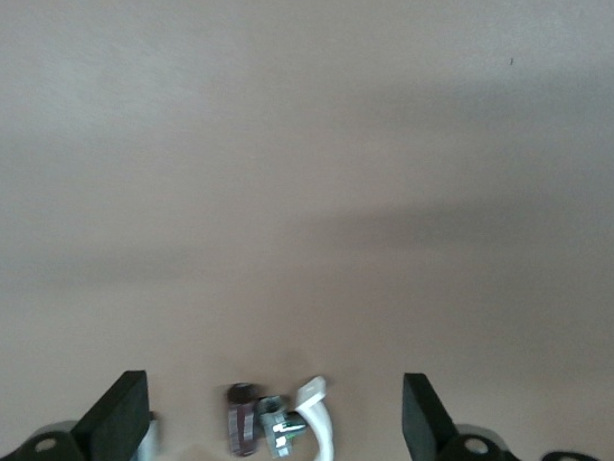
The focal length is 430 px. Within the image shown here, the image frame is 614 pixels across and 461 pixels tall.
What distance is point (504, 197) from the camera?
0.353 metres

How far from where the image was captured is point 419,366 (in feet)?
1.313

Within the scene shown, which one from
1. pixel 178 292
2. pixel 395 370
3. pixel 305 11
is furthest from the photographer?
pixel 395 370

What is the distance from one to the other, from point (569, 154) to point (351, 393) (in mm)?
278

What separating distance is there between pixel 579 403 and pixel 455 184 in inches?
10.24

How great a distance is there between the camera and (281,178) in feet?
1.131

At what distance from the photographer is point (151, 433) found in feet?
1.341

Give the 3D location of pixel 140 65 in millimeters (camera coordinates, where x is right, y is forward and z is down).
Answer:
(-123, 317, -121)

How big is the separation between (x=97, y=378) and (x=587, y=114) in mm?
475

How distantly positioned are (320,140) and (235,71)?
0.081 m

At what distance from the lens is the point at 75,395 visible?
15.93 inches

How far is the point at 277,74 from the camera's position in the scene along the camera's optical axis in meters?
0.320

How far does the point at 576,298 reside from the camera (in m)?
0.382

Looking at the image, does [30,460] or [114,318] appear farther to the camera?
[114,318]

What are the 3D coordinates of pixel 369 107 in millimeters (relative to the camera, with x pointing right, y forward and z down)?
(47, 329, -93)

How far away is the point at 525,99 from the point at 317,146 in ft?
0.530

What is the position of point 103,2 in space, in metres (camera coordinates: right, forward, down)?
(-0.144, 0.303, -0.161)

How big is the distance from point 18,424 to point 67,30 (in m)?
0.366

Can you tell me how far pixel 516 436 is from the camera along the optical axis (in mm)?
429

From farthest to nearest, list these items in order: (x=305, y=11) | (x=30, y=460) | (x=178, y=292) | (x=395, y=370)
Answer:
(x=395, y=370) → (x=178, y=292) → (x=305, y=11) → (x=30, y=460)

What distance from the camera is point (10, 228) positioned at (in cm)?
35.3

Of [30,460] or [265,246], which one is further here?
[265,246]

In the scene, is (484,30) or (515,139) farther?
(515,139)
